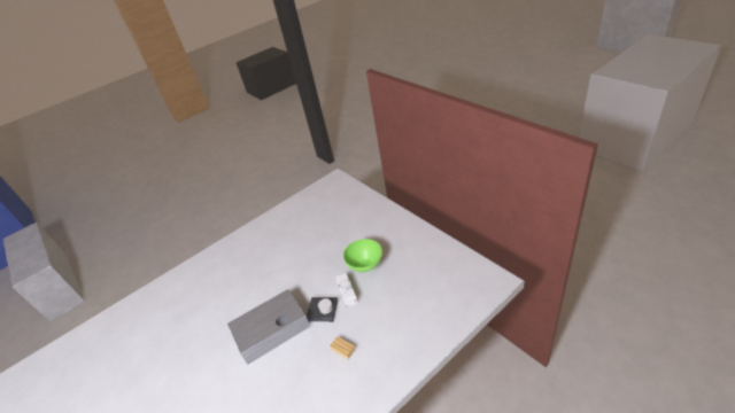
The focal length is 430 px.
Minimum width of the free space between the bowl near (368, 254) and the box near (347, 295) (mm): 15
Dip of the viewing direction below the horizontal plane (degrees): 40
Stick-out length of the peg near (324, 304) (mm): 16
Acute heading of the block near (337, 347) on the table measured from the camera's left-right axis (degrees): 35
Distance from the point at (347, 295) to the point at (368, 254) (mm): 153
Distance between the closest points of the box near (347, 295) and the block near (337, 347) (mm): 89
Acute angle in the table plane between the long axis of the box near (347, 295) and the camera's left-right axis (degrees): 71
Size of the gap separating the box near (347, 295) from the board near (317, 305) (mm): 12
